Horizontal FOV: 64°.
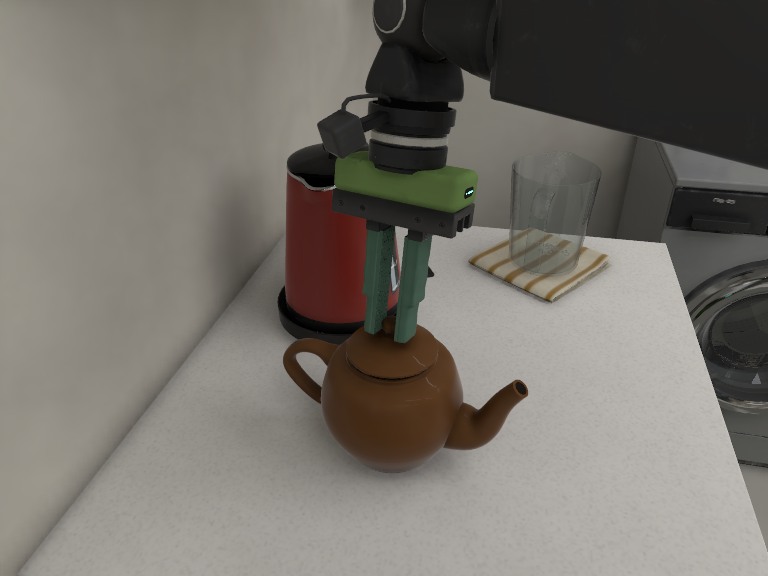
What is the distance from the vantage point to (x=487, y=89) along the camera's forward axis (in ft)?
6.37

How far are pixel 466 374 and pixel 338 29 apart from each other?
78.9 centimetres

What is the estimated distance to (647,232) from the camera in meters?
1.60

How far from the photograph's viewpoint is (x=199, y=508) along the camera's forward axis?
0.57 m

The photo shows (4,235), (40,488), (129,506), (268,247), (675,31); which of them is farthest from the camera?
(268,247)

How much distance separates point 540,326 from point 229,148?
1.548ft

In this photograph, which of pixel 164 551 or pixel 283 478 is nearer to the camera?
pixel 164 551

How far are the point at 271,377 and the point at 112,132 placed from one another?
31.8 cm

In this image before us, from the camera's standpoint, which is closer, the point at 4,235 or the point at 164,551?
the point at 4,235

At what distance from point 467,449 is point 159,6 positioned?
53.8 cm

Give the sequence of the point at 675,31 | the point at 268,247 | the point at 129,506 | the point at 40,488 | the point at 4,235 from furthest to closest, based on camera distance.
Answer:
the point at 268,247 > the point at 129,506 > the point at 40,488 > the point at 4,235 > the point at 675,31

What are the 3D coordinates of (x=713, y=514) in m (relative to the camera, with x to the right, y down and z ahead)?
(0.300, 0.206, 0.555)

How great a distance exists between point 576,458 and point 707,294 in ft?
3.42

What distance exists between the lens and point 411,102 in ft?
1.49

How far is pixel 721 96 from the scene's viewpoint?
0.28m

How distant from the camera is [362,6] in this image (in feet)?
4.38

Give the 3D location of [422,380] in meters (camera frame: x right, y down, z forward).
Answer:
(0.035, 0.083, 0.546)

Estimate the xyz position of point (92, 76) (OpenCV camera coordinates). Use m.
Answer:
(-0.257, -0.186, 0.536)

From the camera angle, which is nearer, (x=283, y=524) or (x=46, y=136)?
(x=46, y=136)

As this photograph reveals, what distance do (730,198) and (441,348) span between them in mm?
1086

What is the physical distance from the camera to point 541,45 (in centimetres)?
34.7

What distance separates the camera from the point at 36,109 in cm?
47.9

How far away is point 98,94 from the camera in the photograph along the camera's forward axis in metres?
0.55
